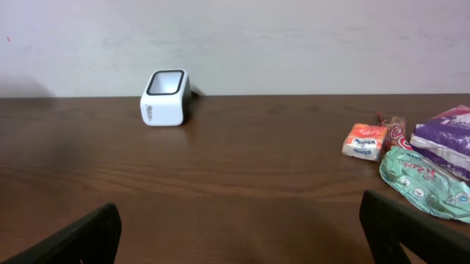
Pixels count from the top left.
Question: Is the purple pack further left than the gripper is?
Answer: No

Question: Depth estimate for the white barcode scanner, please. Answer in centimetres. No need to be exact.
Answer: Approx. 48 cm

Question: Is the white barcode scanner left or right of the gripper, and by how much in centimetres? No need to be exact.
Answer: 14 cm to the left

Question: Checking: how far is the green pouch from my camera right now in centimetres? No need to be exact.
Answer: Approx. 27 cm

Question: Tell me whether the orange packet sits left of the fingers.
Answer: No

